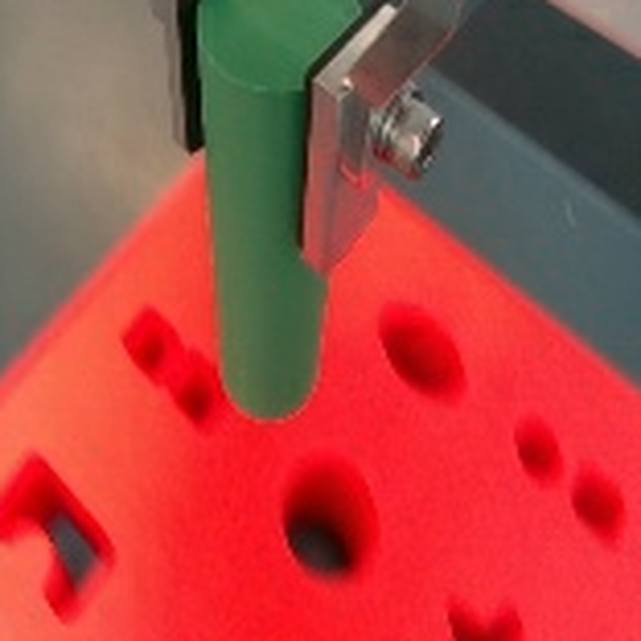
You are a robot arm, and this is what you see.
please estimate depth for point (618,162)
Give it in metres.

0.381 metres

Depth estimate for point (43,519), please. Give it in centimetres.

24.9 centimetres

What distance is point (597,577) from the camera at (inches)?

9.8 inches

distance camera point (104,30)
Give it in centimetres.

39.0 centimetres

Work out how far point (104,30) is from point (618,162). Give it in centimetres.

31.0 centimetres

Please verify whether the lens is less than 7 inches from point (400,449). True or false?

false

